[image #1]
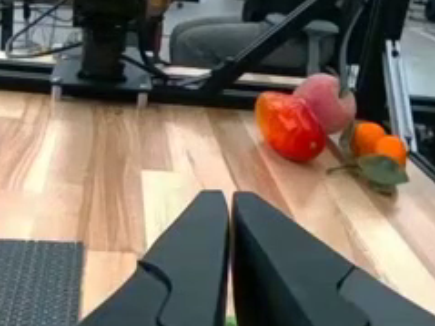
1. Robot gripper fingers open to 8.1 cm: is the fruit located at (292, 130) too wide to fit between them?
no
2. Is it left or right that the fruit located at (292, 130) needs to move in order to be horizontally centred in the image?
left
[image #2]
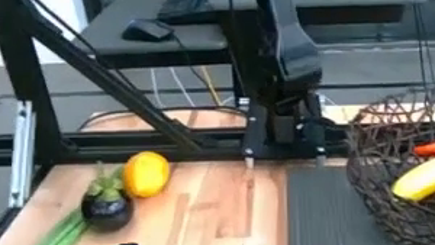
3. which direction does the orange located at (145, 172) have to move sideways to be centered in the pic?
right
